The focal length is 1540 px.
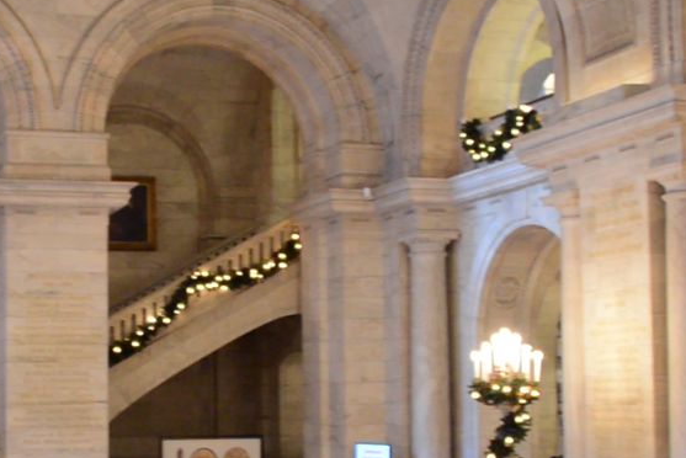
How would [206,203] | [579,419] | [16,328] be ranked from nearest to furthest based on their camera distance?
1. [579,419]
2. [16,328]
3. [206,203]

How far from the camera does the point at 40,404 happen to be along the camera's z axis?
62.5 ft

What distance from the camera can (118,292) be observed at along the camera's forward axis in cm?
2556

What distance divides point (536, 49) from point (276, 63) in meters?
4.12

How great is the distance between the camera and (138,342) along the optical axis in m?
21.6

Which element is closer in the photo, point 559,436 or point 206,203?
point 559,436

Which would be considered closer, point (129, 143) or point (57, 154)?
point (57, 154)

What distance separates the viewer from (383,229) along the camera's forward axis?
2079 centimetres

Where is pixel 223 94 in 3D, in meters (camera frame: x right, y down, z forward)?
(-2.01, -2.27, 26.04)

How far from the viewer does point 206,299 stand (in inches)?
856

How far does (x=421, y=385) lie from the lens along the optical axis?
1980 cm

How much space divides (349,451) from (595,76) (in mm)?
6903

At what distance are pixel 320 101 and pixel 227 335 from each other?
140 inches

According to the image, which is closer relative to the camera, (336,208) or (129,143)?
(336,208)

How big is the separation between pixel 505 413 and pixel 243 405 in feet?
35.1

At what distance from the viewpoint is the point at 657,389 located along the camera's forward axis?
14488 mm

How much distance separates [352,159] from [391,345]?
2547 millimetres

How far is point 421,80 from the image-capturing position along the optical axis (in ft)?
65.6

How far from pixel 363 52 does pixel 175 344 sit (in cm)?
483

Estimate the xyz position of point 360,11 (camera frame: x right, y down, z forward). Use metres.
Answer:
(0.22, -2.81, 20.13)

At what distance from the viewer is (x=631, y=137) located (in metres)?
14.7

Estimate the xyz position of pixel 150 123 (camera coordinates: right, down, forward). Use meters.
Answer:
(-3.23, -1.77, 25.99)

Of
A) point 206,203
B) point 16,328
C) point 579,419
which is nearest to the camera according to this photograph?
point 579,419
